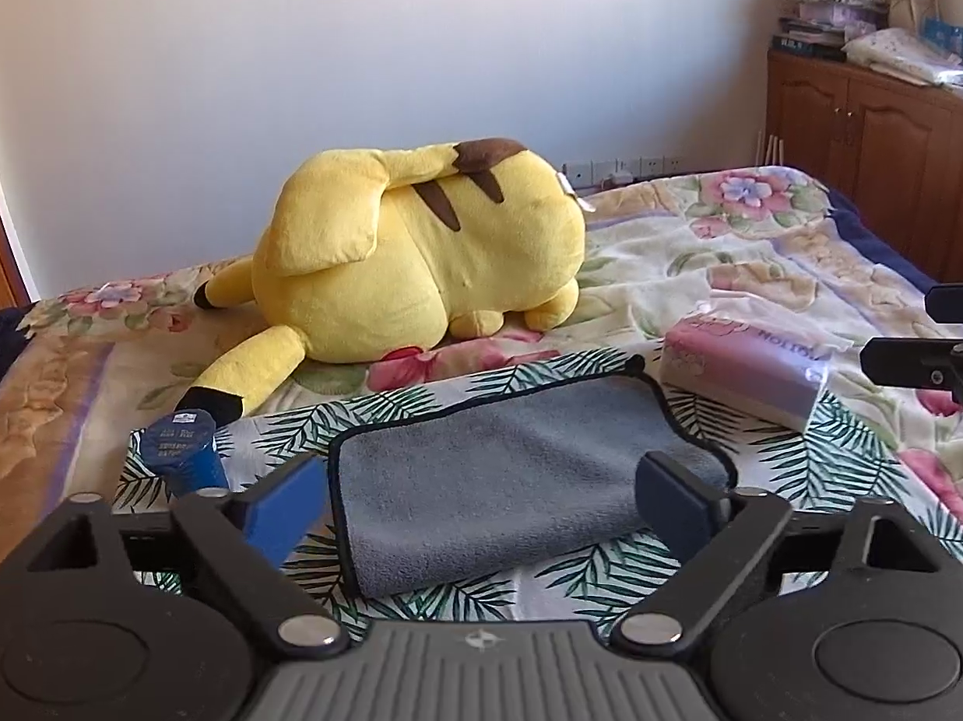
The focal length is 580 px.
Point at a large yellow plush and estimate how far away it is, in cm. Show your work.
Position in the image: (381, 253)
Edge pixels: (334, 151), (392, 351)
Size in pixels = sqrt((392 - 334)^2 + (351 - 151)^2) = 208 px
True size ≈ 22.7 cm
Distance = focal length * true size / size in pixels = 580 * 22.7 / 208 = 63.3 cm
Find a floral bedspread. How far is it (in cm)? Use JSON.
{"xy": [109, 358], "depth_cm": 63.1}
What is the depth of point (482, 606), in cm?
34.7
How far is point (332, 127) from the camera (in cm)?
149.3
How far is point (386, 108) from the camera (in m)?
1.504
